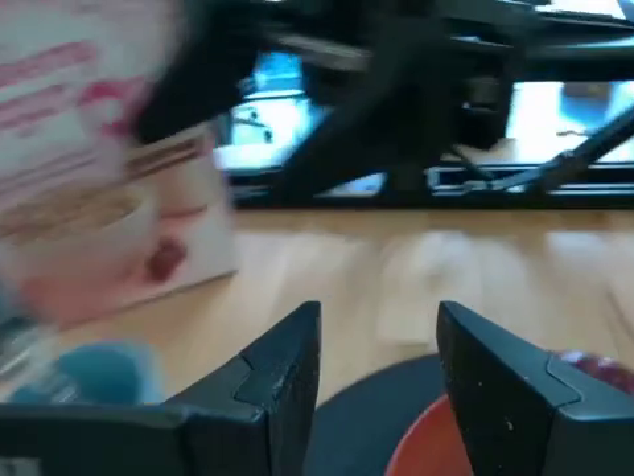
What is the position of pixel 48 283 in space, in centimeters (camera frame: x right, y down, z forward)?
(-23.3, 4.0, 38.0)

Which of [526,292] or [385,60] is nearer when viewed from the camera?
[385,60]

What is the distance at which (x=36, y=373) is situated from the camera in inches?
9.35

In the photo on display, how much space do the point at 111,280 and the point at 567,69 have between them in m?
0.737

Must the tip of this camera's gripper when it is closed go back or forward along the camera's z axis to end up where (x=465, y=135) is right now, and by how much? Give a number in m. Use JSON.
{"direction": "forward", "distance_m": 0.066}

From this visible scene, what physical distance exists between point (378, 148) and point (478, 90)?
4.2cm

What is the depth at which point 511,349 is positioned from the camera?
0.074 m

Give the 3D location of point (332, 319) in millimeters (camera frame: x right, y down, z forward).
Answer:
(14, 71, 373)

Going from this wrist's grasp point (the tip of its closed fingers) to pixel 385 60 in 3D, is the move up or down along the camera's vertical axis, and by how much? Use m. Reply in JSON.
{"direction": "up", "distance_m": 0.082}

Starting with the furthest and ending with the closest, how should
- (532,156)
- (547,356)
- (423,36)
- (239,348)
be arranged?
(532,156)
(239,348)
(423,36)
(547,356)

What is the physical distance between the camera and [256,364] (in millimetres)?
71

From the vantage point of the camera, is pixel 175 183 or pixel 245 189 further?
pixel 245 189

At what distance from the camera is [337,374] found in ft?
1.074

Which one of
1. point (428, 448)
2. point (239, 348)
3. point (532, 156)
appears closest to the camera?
point (428, 448)

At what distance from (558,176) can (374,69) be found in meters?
0.361

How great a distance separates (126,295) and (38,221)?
0.098 meters

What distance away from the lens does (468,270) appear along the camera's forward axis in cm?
39.7

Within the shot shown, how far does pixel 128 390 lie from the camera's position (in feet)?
0.817

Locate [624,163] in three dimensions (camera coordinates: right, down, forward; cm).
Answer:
(35.3, -8.6, 47.1)

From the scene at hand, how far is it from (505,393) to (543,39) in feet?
2.630

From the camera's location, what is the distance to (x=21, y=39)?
29.0 centimetres

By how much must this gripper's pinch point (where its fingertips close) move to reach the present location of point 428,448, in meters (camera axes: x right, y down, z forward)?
(0.052, 0.107, 0.143)

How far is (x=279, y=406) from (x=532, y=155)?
56.0 cm

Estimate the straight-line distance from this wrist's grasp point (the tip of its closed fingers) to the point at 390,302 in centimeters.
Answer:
27.9

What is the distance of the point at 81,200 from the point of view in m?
0.355

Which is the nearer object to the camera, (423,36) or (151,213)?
(423,36)

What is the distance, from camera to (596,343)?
1.034 ft
